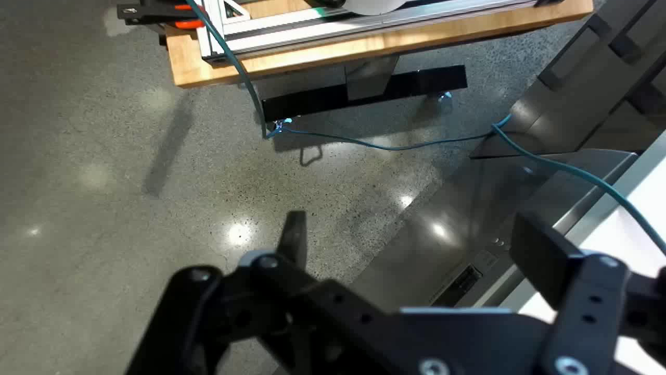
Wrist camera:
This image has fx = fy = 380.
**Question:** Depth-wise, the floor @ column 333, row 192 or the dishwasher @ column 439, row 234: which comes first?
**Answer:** It looks like the dishwasher is nearer.

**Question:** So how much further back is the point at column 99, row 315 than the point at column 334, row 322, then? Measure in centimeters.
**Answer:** The gap is 133 cm.

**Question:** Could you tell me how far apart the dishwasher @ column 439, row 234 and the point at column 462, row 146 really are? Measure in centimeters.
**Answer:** 50 cm or so.

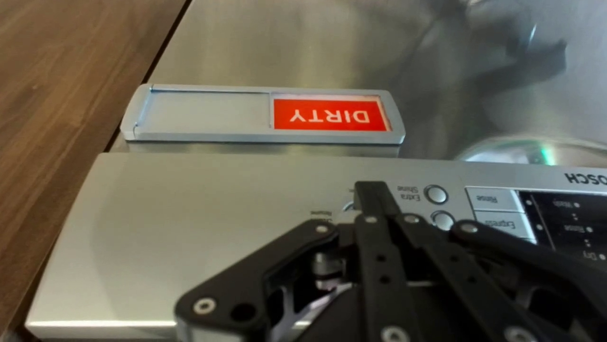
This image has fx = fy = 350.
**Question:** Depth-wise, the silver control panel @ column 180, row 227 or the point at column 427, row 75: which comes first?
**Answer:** It looks like the silver control panel @ column 180, row 227 is nearer.

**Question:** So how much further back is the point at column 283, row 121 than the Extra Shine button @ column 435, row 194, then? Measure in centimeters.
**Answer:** The gap is 4 cm.

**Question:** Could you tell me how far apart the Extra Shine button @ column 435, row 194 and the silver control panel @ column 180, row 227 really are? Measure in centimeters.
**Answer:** 13 cm or so.

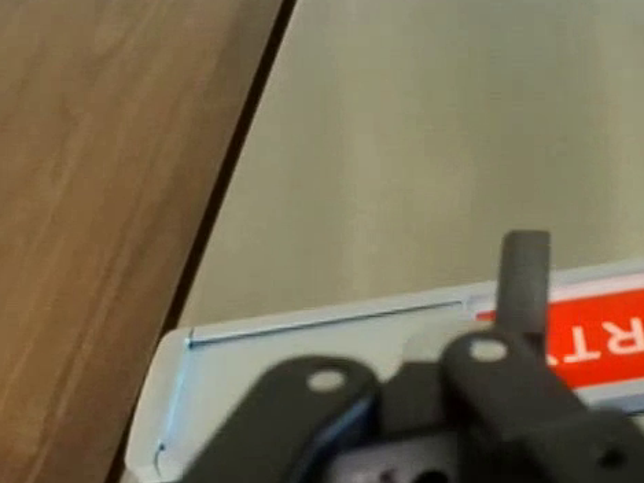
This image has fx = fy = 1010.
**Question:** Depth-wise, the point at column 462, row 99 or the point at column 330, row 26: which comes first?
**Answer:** It looks like the point at column 462, row 99 is nearer.

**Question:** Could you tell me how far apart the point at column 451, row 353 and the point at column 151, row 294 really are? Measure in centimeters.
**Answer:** 25 cm or so.

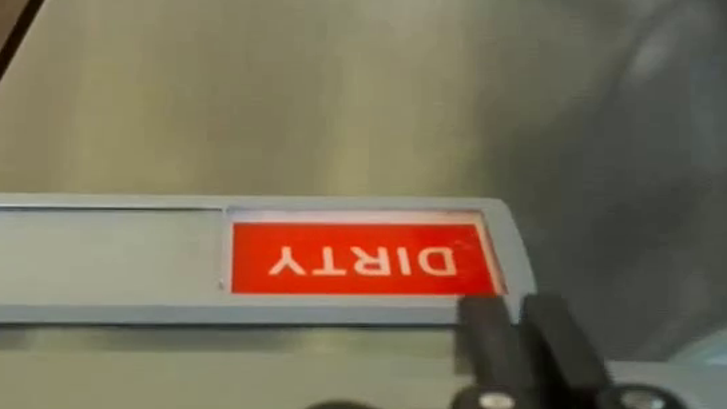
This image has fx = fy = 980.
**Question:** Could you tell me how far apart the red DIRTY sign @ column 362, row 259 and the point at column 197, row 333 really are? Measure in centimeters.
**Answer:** 5 cm or so.

